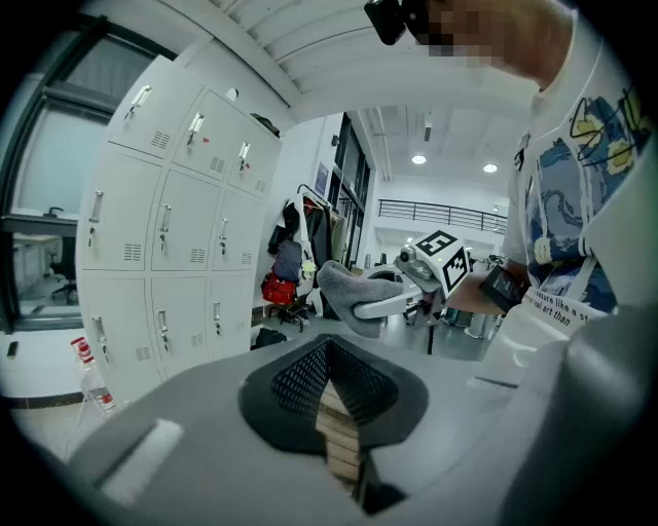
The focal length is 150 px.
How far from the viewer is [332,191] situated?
339.6cm

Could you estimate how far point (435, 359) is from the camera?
66 mm

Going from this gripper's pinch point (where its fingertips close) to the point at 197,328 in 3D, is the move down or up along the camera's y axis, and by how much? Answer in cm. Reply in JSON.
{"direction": "down", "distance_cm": 29.8}

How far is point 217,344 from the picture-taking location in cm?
73.6

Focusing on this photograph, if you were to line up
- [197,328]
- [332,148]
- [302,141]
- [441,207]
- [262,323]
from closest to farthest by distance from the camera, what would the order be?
[197,328] < [262,323] < [302,141] < [332,148] < [441,207]

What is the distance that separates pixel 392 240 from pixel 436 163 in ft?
11.89

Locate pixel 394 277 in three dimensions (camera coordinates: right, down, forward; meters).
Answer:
(0.112, 0.029, 0.256)

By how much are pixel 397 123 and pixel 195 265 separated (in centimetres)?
582.7

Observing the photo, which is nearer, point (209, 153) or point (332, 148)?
point (209, 153)

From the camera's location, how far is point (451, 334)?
2.01 meters

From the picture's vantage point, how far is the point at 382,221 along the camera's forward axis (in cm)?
636.8

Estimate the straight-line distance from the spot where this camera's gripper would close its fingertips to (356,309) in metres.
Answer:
0.10

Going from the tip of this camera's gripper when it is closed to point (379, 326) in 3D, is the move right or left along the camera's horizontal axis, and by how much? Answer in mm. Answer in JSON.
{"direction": "right", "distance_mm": 69}

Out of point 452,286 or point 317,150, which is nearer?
point 452,286

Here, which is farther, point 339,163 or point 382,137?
point 382,137

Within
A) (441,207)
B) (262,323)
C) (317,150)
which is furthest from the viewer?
(441,207)

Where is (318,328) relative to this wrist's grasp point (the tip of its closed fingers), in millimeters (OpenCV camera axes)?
(-134, 699, 1537)

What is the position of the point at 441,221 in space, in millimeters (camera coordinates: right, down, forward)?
(4480, -1589, 5328)

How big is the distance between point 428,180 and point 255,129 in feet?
23.40

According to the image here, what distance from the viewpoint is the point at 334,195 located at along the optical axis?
3.42 m

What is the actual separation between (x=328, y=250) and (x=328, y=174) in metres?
1.50

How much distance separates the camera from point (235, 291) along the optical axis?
32.73 inches

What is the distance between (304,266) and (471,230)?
671.0 centimetres

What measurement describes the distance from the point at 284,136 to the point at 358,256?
473.3cm

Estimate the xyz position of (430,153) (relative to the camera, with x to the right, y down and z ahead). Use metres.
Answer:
(3.602, -3.854, 4.317)

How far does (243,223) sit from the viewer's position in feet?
2.63

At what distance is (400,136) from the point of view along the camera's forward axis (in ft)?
13.23
